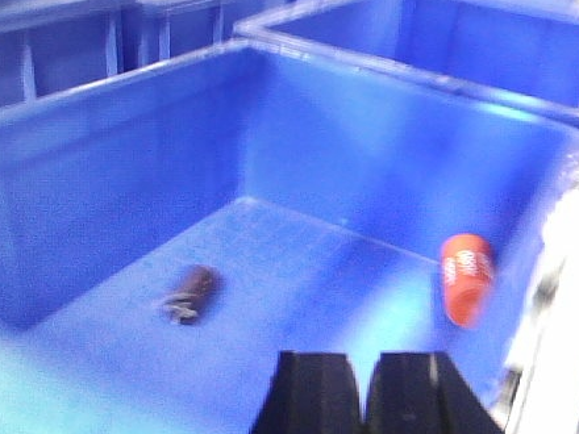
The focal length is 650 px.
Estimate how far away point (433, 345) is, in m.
0.52
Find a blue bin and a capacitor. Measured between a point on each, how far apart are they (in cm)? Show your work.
Blue bin: pixel (338, 126), depth ≈ 59.0 cm
Capacitor: pixel (190, 293), depth ≈ 49.7 cm
Gap across the image ≈ 17.9 cm
Depth gap = 59.0 - 49.7 = 9.3 cm
Distance = √(gap across the image² + depth gap²) = √(17.9² + 9.3²) = 20.2 cm
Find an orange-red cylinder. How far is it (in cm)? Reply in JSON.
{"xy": [467, 274], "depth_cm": 52.3}
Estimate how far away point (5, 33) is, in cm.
51.4
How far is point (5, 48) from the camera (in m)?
0.52
